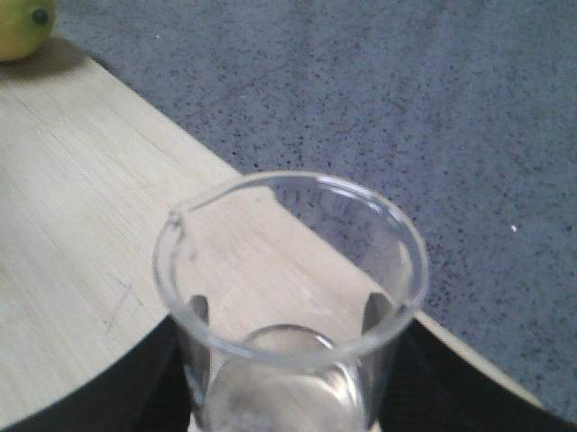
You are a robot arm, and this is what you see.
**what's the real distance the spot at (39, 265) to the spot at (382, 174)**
around 15.8 centimetres

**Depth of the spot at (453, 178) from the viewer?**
around 22.3 centimetres

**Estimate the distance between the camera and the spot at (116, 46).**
around 31.5 centimetres

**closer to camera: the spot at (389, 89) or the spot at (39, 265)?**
the spot at (39, 265)

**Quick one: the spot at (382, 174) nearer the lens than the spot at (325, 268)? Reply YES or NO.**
NO

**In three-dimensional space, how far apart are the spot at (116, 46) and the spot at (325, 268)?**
around 24.8 centimetres

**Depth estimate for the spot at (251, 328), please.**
around 13.2 centimetres

